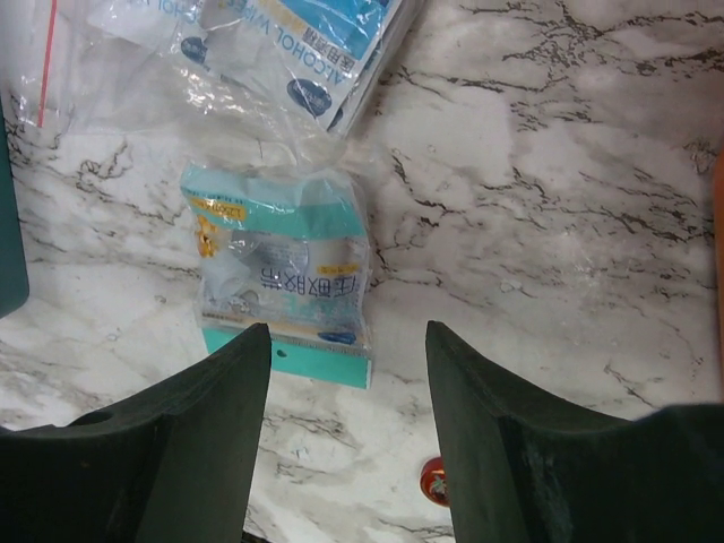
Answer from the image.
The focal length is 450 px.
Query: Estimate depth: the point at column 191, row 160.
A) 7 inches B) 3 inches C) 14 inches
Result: A) 7 inches
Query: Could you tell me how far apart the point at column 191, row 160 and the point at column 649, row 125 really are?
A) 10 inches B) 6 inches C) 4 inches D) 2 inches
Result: B) 6 inches
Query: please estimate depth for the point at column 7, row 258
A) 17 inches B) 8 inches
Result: B) 8 inches
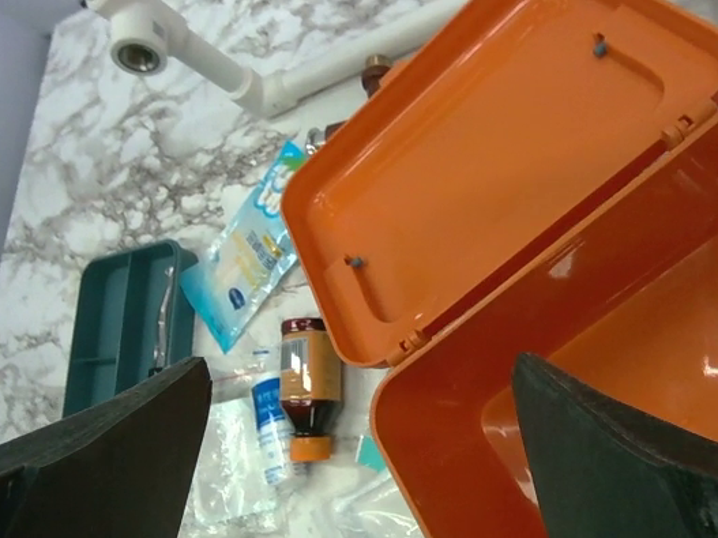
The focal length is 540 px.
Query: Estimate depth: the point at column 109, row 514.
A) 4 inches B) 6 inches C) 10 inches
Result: A) 4 inches
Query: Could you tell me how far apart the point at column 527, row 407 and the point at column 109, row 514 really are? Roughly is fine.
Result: 4 inches.
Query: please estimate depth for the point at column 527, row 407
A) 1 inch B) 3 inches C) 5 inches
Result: C) 5 inches
